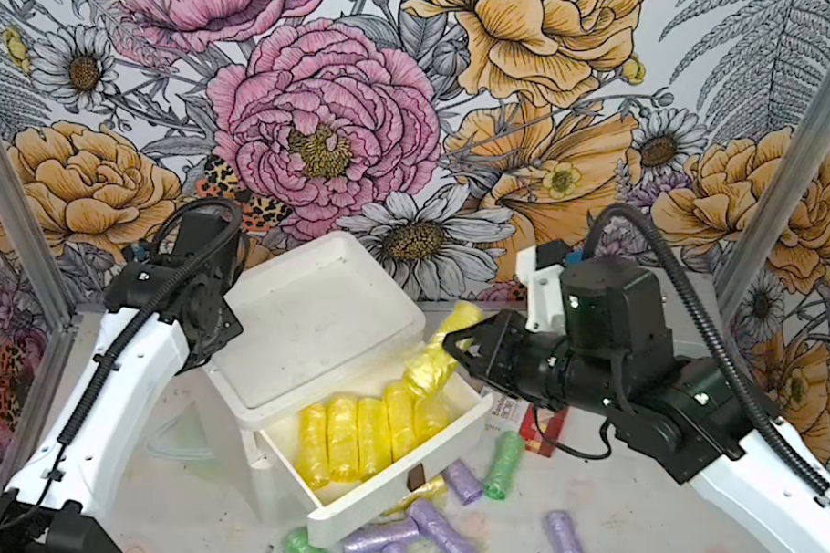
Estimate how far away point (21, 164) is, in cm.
105.4
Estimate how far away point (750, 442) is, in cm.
46.5
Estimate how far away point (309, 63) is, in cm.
94.4
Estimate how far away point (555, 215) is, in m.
1.140
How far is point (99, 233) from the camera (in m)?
1.153
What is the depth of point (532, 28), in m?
0.909
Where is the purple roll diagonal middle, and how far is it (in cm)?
(462, 552), 92.1 cm
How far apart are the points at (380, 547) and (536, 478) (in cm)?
26.0
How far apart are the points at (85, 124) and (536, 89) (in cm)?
64.8
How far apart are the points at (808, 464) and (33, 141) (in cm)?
105.1
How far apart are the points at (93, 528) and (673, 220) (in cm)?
103.0
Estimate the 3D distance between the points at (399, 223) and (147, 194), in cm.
40.8
